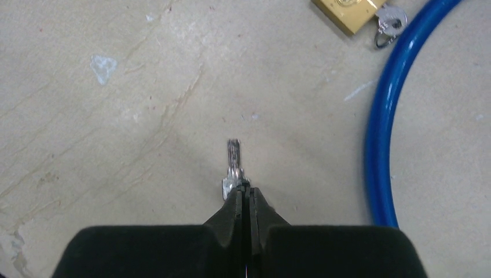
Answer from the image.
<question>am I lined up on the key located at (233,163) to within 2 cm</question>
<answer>Yes.</answer>
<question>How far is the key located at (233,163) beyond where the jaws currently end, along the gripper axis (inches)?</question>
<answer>Around 0.7 in.</answer>
